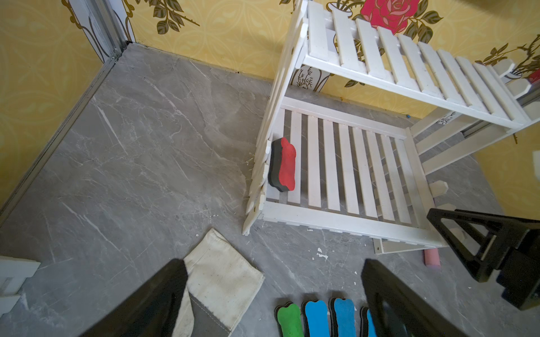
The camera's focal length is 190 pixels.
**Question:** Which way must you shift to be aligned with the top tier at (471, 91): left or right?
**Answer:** right

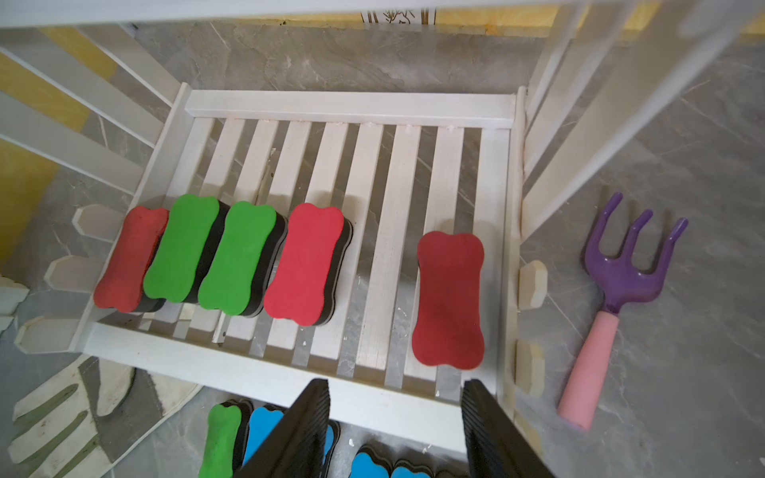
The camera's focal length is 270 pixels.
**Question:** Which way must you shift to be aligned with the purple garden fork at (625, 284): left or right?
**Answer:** right

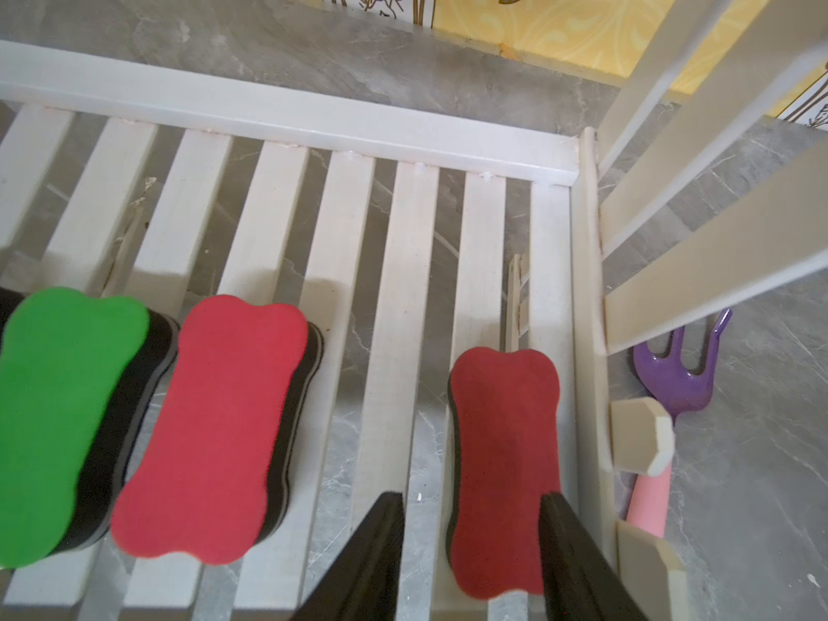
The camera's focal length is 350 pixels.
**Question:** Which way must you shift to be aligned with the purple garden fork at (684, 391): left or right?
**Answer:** right

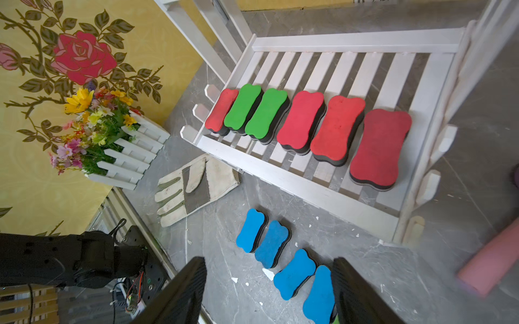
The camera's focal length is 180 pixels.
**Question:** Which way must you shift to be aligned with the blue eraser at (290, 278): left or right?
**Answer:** right

